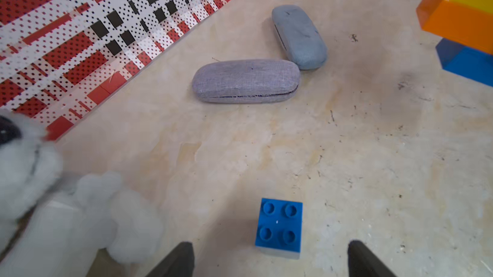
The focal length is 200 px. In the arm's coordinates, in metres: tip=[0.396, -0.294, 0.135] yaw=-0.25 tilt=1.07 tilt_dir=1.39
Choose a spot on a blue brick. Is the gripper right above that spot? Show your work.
Blue brick: at (279, 225)
Going straight down, the gripper lands at: (285, 268)
Error right in the image: about 0.002 m
Error up in the image: about 0.020 m
Image right, in the arm's axes = (cos(yaw), sin(yaw)) = (cos(-0.25), sin(-0.25)) = (0.969, -0.247)
Image up, in the arm's axes = (-sin(yaw), cos(yaw)) = (0.247, 0.969)
Move = error right * image right + error up * image up = 0.002 * (0.969, -0.247) + 0.020 * (0.247, 0.969) = (0.007, 0.019) m
New position = tip + move = (0.396, -0.294) + (0.007, 0.019) = (0.403, -0.275) m
Distance to move = sqrt(0.007^2 + 0.019^2) = 0.02025 m
Lined up (within 0.02 m)? 0.02025 >= 0.02, so no
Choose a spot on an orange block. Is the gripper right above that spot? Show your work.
Orange block: at (477, 21)
Going straight down, the gripper lands at: (285, 268)
Error right in the image: about 0.136 m
Error up in the image: about 0.116 m
Image right, in the arm's axes = (cos(yaw), sin(yaw)) = (cos(-0.25), sin(-0.25)) = (0.969, -0.247)
Image up, in the arm's axes = (-sin(yaw), cos(yaw)) = (0.247, 0.969)
Move = error right * image right + error up * image up = 0.136 * (0.969, -0.247) + 0.116 * (0.247, 0.969) = (0.160, 0.079) m
New position = tip + move = (0.396, -0.294) + (0.160, 0.079) = (0.556, -0.215) m
Distance to move = sqrt(0.160^2 + 0.079^2) = 0.178 m
Lined up (within 0.02 m)? 0.178 >= 0.02, so no
